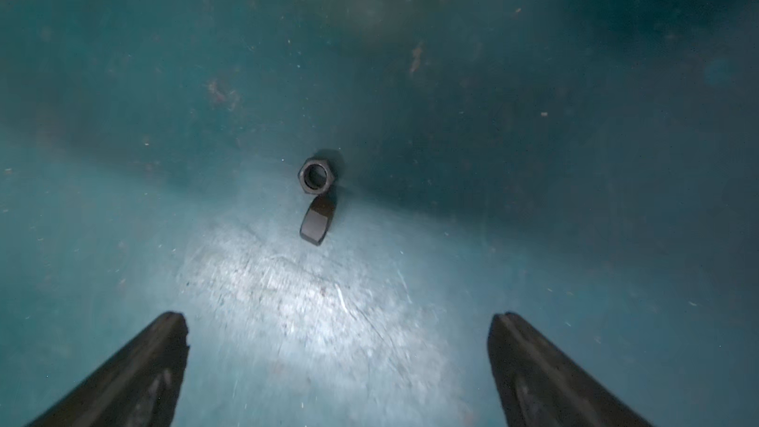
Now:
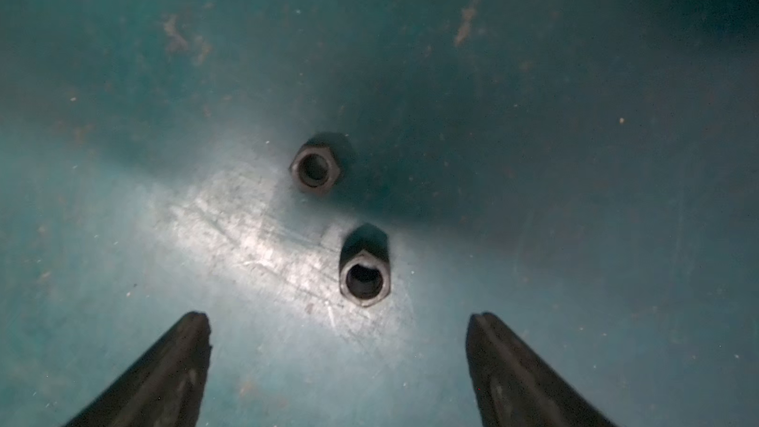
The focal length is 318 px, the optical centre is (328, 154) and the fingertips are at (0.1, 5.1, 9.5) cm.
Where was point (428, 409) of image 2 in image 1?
[433, 377]
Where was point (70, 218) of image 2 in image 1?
[142, 234]
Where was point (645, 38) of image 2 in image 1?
[548, 53]
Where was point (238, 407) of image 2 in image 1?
[271, 387]
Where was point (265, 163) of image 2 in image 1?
[281, 175]
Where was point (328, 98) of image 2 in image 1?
[324, 123]
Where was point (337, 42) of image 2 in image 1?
[326, 83]
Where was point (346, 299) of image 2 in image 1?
[351, 281]
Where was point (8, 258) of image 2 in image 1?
[96, 270]
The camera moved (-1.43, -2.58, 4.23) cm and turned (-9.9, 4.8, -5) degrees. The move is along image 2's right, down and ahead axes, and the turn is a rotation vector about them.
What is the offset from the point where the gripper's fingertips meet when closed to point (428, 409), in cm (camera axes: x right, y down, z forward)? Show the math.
Same point in image 1: (433, 377)
Lens distortion: small
With the camera's turn undone = (433, 377) rotated by (9.9, -4.8, 5) degrees = (380, 306)
Parallax in y = 306 - 409 = -103 px
Pixels from centre = 306 - 154 = 152 px
Depth = (focal length * move down - pixels from centre * move ahead) / parallax = (318 * (-2.58) - 152 * 4.23) / (-103) = (-820.44 - 642.96) / (-103) = -1463.4 / (-103) = 14.2 cm
Right of the camera ≈ 4.4 cm
Down from the camera ≈ 10.7 cm
Offset = (right, down, depth) - fingertips = (4.4, 10.7, 14.2) - (0.1, 5.1, 9.5) = (4.3, 5.6, 4.7) cm
Between the fingers? no
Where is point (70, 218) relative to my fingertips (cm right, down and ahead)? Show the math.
Same point in image 1: (142, 234)
Lens distortion: small
With the camera's turn undone = (142, 234) rotated by (9.9, -4.8, 5) degrees = (105, 162)
Parallax in y = 162 - 218 = -56 px
Pixels from centre = 162 - 154 = 8 px
Depth = (focal length * move down - pixels from centre * move ahead) / parallax = (318 * (-2.58) - 8 * 4.23) / (-56) = (-820.44 - 33.84) / (-56) = -854.28 / (-56) = 15.3 cm
Right of the camera ≈ -12.5 cm
Down from the camera ≈ 2.9 cm
Offset = (right, down, depth) - fingertips = (-12.5, 2.9, 15.3) - (0.1, 5.1, 9.5) = (-12.6, -2.2, 5.8) cm
Between the fingers? no
